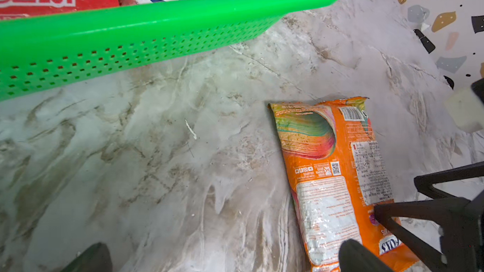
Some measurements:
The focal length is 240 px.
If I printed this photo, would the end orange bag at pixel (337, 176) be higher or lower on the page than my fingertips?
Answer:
higher
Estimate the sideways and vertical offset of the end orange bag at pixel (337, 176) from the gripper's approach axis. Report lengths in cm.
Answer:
10.7 right, then 5.7 down
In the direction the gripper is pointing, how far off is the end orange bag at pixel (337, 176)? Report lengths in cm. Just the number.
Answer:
11.5
